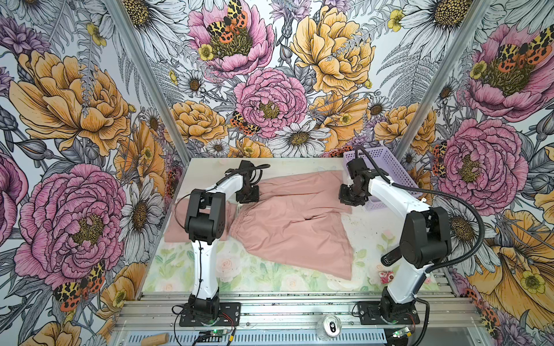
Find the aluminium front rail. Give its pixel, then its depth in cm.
(147, 312), 75.9 cm
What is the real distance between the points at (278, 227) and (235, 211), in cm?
21.7
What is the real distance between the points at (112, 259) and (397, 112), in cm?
130.6
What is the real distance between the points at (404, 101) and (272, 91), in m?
0.61
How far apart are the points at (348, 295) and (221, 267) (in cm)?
49.3
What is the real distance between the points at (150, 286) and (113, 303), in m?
0.11
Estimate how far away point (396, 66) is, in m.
0.89
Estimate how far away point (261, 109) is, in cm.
104.4
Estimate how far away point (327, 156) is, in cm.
127.7
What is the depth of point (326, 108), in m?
1.03
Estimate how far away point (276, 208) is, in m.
0.95
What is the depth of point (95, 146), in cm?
65.7
